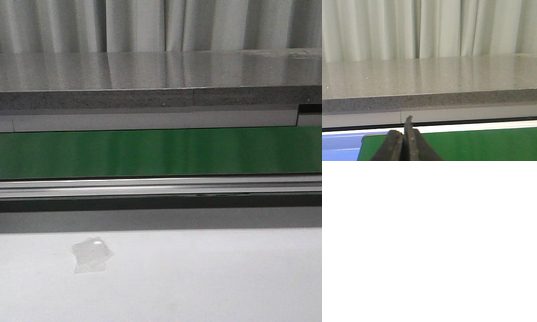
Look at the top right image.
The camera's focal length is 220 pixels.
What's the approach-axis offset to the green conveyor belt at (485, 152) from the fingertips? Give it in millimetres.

218 millimetres

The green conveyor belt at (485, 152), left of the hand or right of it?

right

